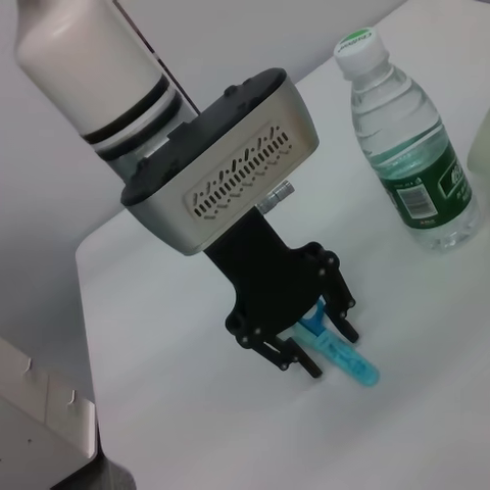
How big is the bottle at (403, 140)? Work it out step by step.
Real size ≈ 17.8 cm
Edges: (351, 34), (456, 245)
Size in pixels = √((456 - 351)² + (245 - 34)²) = 236 px
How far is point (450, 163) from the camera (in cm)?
44.7
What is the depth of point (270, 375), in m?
0.49
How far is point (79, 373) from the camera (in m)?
0.94
